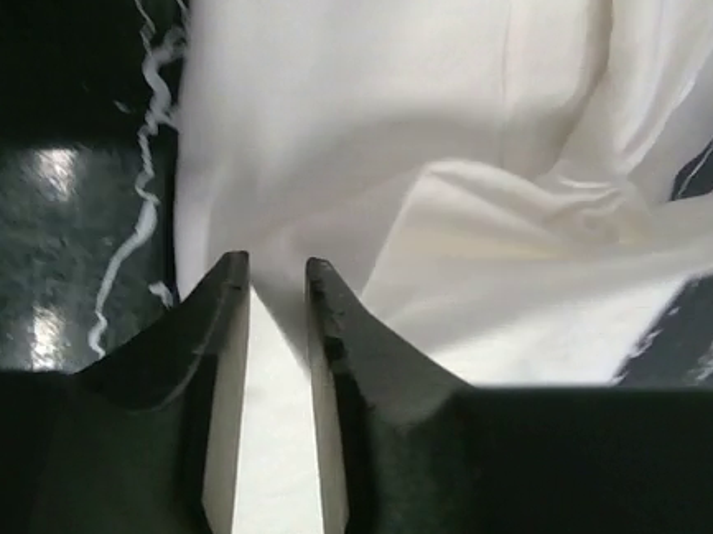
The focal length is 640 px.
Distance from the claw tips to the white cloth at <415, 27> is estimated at 0.073m.
